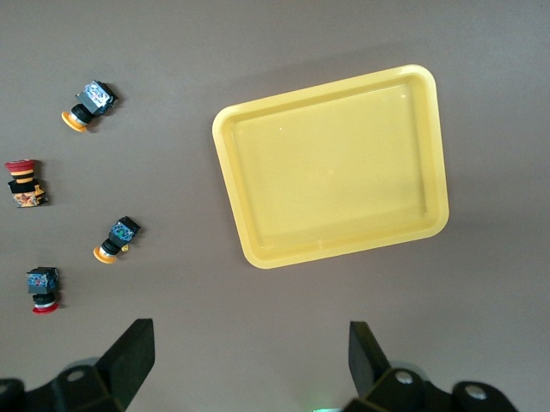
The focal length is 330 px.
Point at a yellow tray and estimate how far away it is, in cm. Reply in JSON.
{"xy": [334, 163], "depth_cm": 53.3}
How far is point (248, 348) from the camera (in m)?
0.62
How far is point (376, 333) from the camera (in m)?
0.61
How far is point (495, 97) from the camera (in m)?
0.50
